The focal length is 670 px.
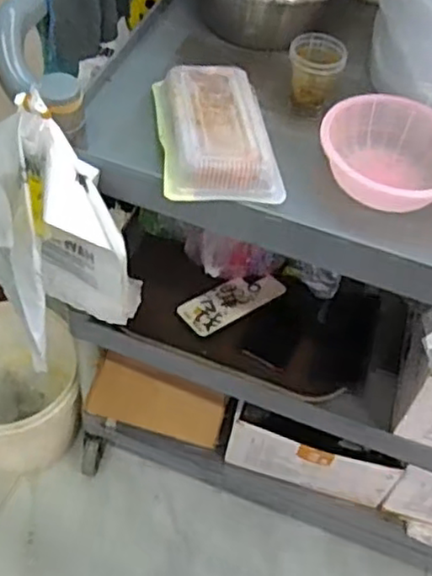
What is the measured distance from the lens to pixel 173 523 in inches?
51.65

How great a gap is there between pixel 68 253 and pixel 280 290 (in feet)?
1.144

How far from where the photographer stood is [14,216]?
0.715m

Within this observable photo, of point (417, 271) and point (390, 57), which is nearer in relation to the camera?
point (390, 57)

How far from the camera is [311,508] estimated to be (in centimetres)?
126.6

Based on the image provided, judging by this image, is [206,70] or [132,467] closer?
[206,70]

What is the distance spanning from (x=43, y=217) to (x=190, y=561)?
2.819ft

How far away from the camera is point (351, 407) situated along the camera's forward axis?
3.265 ft

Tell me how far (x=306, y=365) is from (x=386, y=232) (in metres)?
0.318

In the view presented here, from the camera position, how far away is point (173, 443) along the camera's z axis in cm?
131.0

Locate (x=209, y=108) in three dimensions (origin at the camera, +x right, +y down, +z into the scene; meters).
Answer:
(-0.007, -0.196, 0.714)

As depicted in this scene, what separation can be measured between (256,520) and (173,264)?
21.84 inches

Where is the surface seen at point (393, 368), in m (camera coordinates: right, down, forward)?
(0.251, 0.113, 0.956)

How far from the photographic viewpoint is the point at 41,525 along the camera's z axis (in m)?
1.282

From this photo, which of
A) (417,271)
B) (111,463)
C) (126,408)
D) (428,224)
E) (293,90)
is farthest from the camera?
(111,463)

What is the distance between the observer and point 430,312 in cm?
77.1

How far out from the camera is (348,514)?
1259mm

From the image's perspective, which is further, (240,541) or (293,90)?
(240,541)

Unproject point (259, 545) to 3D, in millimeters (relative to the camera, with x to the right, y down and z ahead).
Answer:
(81, 474, 1272)

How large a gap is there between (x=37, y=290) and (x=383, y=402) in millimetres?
523

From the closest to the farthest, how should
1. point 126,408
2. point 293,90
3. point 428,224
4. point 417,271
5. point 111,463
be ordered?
1. point 428,224
2. point 293,90
3. point 417,271
4. point 126,408
5. point 111,463

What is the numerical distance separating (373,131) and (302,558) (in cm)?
84.2

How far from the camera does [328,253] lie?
0.979m
